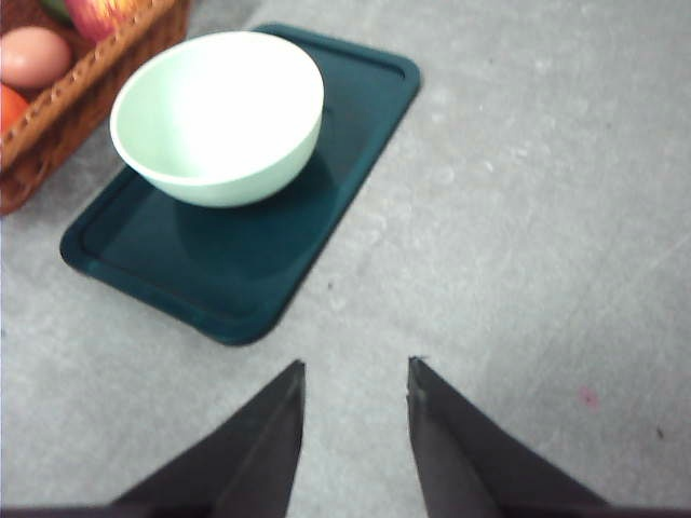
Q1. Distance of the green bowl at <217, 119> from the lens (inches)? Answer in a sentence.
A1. The range from the camera to the green bowl at <217, 119> is 14.1 inches.

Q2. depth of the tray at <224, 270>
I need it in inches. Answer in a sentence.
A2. In this image, the depth of the tray at <224, 270> is roughly 12.3 inches.

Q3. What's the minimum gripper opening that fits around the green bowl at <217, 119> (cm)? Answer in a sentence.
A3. The breadth of the green bowl at <217, 119> is about 12.8 centimetres.

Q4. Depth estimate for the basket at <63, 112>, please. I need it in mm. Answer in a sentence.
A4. The estimated depth of the basket at <63, 112> from the camera is 344 millimetres.

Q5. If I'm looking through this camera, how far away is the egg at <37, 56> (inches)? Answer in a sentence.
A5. The camera is separated from the egg at <37, 56> by 14.7 inches.

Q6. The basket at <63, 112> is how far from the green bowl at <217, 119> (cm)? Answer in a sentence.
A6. In the real scene, the green bowl at <217, 119> and the basket at <63, 112> are separated by 10.5 centimetres, point to point.

